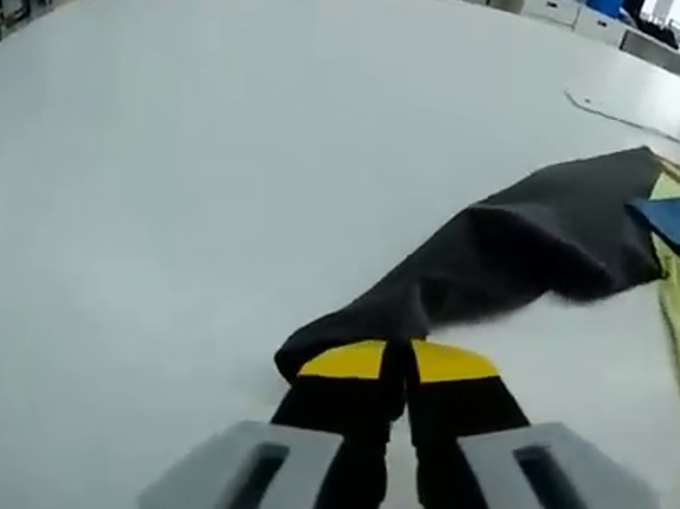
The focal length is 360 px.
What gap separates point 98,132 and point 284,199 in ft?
0.760

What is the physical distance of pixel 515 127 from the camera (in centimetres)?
31.6

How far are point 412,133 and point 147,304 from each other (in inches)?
9.75

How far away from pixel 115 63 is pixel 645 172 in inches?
28.57

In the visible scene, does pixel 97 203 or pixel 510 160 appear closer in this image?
pixel 97 203

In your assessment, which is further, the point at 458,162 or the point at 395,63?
the point at 395,63

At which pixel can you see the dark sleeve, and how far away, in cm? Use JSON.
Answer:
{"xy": [515, 248], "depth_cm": 19.1}

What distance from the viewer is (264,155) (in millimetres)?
268

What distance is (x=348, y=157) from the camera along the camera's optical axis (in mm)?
270

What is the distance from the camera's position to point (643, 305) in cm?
17.9

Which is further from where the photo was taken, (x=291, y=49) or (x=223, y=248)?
(x=291, y=49)

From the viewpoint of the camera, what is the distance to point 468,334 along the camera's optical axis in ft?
0.584

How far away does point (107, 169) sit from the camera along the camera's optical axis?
25.3 centimetres

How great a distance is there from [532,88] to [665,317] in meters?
0.352

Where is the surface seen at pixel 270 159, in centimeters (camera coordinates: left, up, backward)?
(5.5, 7.1, -26.5)

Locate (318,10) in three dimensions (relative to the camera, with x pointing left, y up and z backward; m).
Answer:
(0.058, 0.453, -0.560)

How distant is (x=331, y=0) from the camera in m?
0.620

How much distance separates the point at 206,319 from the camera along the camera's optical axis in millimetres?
181
